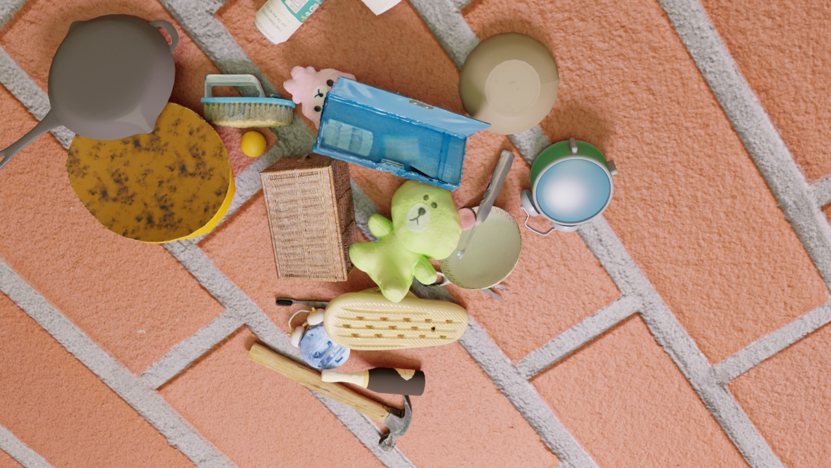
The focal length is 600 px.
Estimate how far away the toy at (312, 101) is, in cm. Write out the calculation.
Opposite edges: (355, 76), (315, 127)
Actual span: about 9.7 cm
Apparent span = sqrt((355 - 315)^2 + (127 - 76)^2) = 65 px
Depth = focal length * actual span / apparent span = 600 * 9.7 / 65 = 89.5 cm
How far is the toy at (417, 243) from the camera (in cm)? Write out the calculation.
Opposite edges: (450, 192), (374, 281)
Actual span: about 18.5 cm
Apparent span = sqrt((450 - 374)^2 + (281 - 192)^2) = 117 px
Depth = focal length * actual span / apparent span = 600 * 18.5 / 117 = 94.9 cm
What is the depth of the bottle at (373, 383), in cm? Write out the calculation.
Opposite edges: (320, 375), (425, 383)
Actual span: about 18.7 cm
Apparent span = sqrt((425 - 320)^2 + (383 - 375)^2) = 105 px
Depth = focal length * actual span / apparent span = 600 * 18.7 / 105 = 106.9 cm
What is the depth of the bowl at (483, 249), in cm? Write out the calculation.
Opposite edges: (451, 283), (515, 220)
Actual span: about 14.5 cm
Apparent span = sqrt((515 - 451)^2 + (283 - 220)^2) = 90 px
Depth = focal length * actual span / apparent span = 600 * 14.5 / 90 = 96.7 cm
